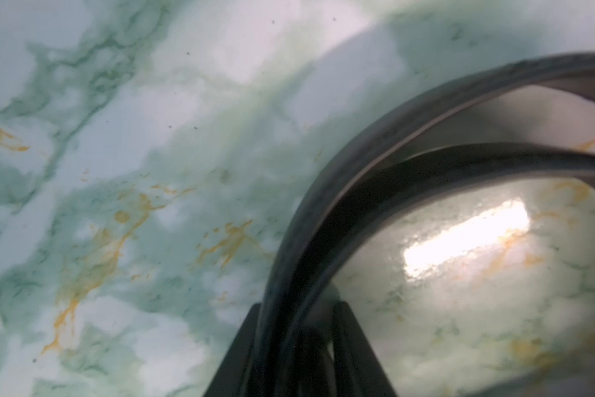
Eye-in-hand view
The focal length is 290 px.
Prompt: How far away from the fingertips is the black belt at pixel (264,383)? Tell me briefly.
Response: Measured from the fingertips, the black belt at pixel (264,383) is 0.9 in away.

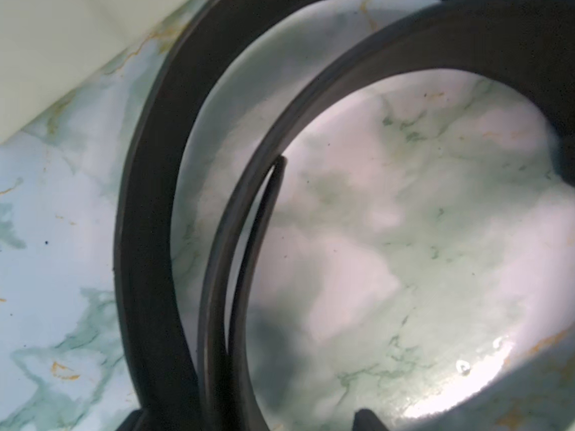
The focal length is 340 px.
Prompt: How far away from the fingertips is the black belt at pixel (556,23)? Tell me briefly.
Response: Measured from the fingertips, the black belt at pixel (556,23) is 5.2 in away.

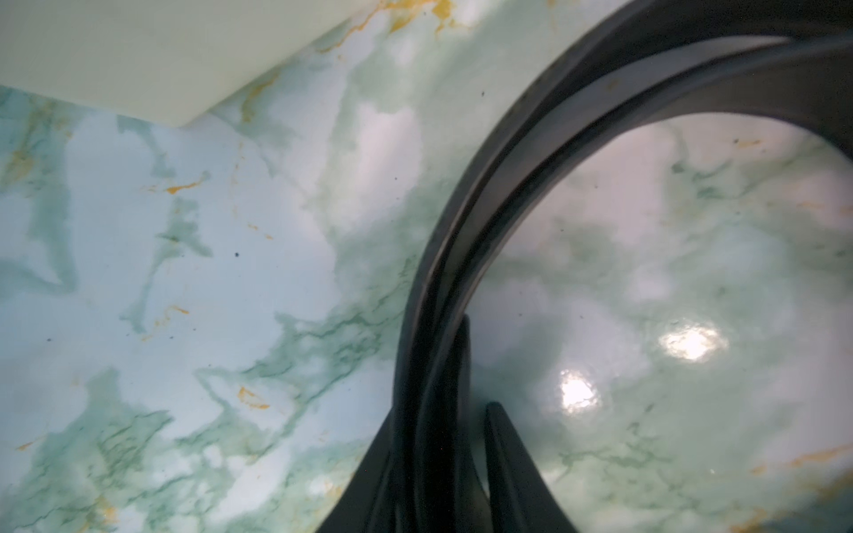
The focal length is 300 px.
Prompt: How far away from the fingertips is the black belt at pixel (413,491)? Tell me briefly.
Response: Measured from the fingertips, the black belt at pixel (413,491) is 0.8 in away.

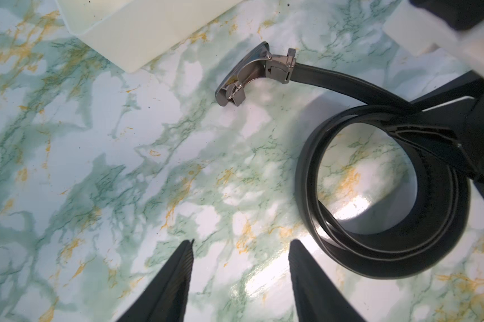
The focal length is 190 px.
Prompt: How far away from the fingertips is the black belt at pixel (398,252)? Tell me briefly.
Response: Measured from the fingertips, the black belt at pixel (398,252) is 7.1 in away.

